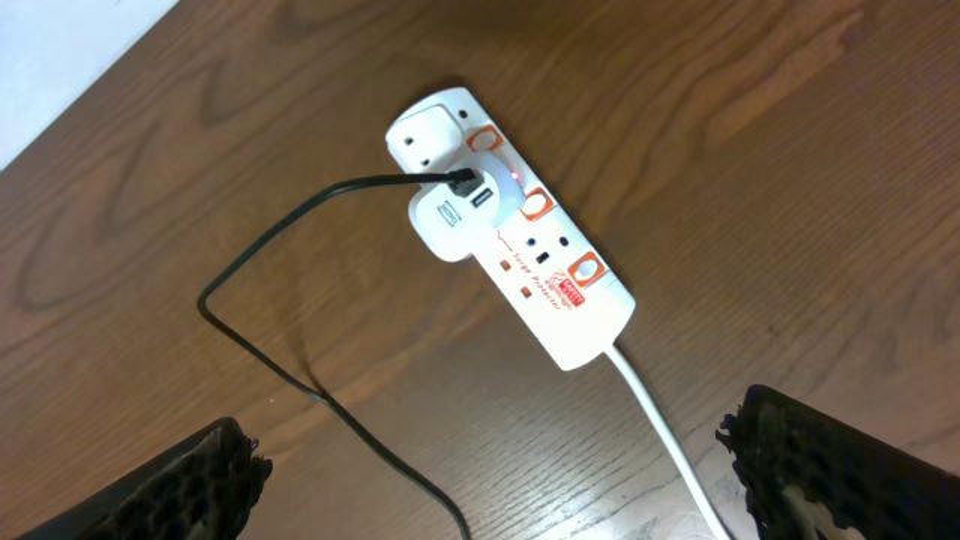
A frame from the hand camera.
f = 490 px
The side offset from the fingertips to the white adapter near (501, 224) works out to 1.6 centimetres to the right.
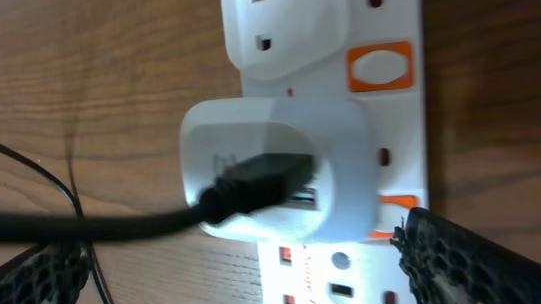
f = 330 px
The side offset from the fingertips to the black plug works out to 0.6 centimetres to the right.
